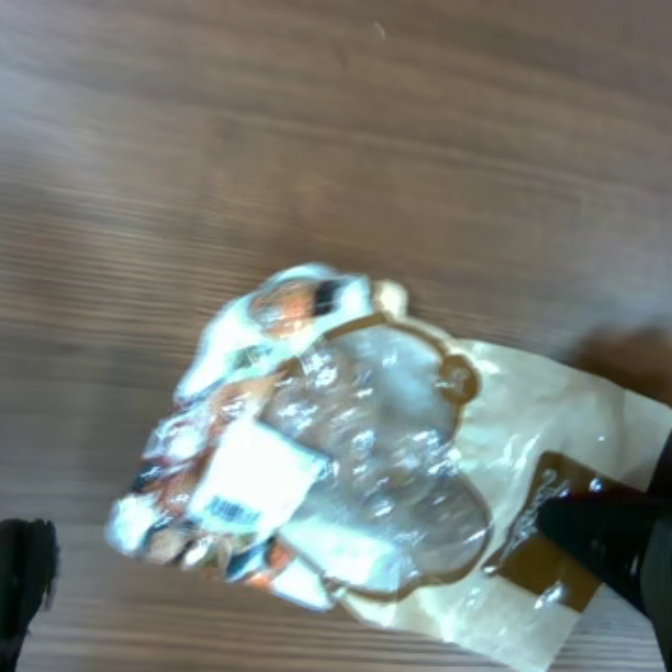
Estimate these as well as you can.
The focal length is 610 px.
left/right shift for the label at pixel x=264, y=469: left by 0.034 meters
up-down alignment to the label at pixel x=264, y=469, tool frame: down by 0.095 meters
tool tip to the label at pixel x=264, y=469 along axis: 0.140 meters
